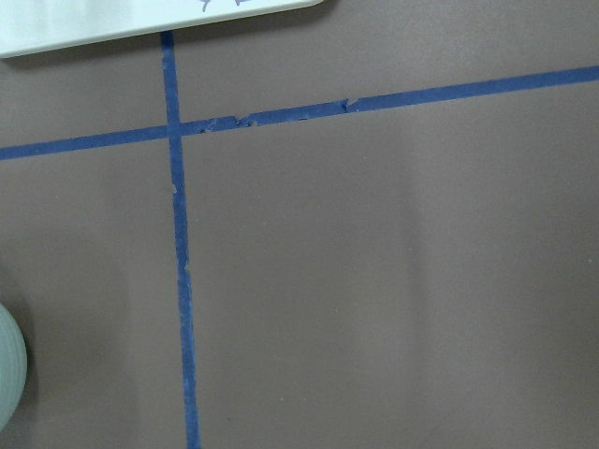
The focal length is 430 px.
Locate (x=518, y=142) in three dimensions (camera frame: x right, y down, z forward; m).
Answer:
(0.149, -0.055, 0.295)

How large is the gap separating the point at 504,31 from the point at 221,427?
343 mm

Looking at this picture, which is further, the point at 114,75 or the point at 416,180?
the point at 114,75

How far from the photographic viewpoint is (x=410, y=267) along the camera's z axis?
299mm

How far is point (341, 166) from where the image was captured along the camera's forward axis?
31.0 cm

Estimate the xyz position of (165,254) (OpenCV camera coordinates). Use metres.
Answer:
(-0.101, 0.024, 0.323)

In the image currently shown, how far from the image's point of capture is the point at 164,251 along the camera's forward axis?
323 mm

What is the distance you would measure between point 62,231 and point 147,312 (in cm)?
9.4

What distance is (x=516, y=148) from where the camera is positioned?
295 millimetres

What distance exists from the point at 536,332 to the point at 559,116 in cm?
14.6

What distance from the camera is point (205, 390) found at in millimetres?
312

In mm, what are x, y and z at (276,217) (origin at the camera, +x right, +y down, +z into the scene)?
(-18, -4, 314)

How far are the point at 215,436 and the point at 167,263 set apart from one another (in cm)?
12.9

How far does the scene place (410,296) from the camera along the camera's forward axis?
298 millimetres

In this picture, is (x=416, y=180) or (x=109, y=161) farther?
(x=109, y=161)

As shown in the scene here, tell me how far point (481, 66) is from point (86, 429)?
38.9cm

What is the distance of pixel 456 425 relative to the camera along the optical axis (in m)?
0.289

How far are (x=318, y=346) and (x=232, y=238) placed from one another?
0.099 metres

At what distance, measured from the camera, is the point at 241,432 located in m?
0.307

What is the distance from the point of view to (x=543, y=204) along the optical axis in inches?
11.44
